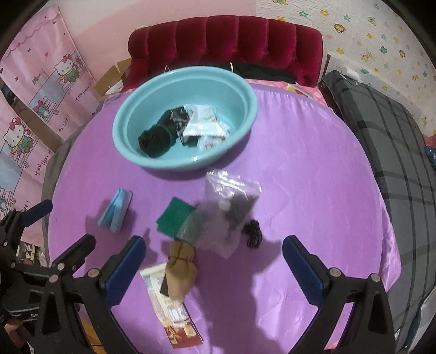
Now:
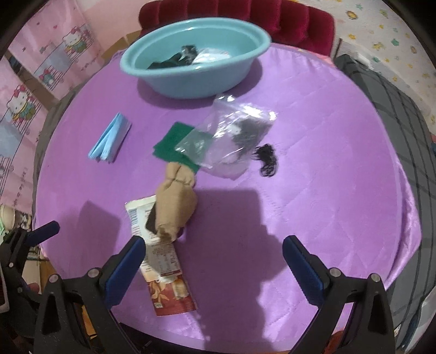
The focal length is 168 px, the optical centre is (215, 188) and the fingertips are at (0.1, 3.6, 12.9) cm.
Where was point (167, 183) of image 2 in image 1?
[173, 260]
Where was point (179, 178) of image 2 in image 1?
[182, 256]
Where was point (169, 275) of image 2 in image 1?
[181, 322]
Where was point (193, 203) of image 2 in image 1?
[194, 274]
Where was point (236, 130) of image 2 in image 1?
[226, 206]
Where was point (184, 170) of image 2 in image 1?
[185, 250]
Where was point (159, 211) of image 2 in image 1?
[170, 284]
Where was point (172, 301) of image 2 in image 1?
[184, 339]
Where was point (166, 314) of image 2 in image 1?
[180, 347]
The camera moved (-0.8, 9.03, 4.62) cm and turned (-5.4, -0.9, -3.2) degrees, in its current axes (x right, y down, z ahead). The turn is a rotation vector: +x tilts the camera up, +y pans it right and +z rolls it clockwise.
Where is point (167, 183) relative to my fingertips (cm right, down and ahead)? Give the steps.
Match in image 1: (173, 260)
Lens distortion: too large to triangulate
Depth by eye ≈ 19.5 cm
Right of the camera = (x - centre x) × depth / focal length = (167 - 215) × 19.5 / 168 = -5.6 cm
Down from the camera = (y - centre y) × depth / focal length = (183 - 188) × 19.5 / 168 = -0.6 cm
From the fingertips = (right, down, depth) - fingertips = (-5.6, -0.6, 19.5) - (0.1, 3.6, 12.9) = (-5.7, -4.2, 6.6) cm
Between the fingers? no
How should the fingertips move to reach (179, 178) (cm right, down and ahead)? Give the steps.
Match in image 1: (182, 256)
Lens distortion: too large to triangulate
Depth by eye ≈ 20.0 cm
Right of the camera = (x - centre x) × depth / focal length = (179 - 215) × 20.0 / 168 = -4.3 cm
Down from the camera = (y - centre y) × depth / focal length = (178 - 188) × 20.0 / 168 = -1.2 cm
From the fingertips = (right, down, depth) - fingertips = (-4.3, -1.2, 20.0) - (0.1, 3.6, 12.9) = (-4.4, -4.8, 7.1) cm
Between the fingers? no
